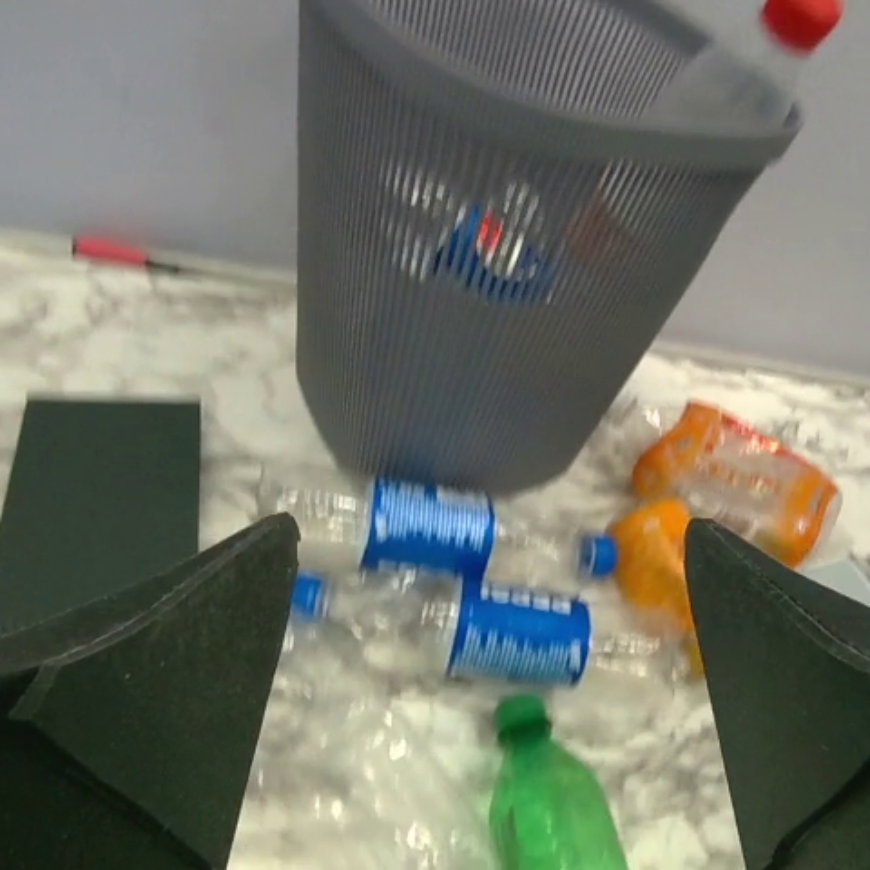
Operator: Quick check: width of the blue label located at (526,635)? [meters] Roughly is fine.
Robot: 0.05 m
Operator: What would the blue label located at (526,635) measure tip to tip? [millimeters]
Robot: 75 mm
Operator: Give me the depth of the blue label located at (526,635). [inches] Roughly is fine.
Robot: 15 in
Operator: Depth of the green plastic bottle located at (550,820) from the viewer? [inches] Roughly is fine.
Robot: 13 in
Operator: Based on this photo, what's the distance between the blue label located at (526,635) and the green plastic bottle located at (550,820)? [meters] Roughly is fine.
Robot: 0.09 m
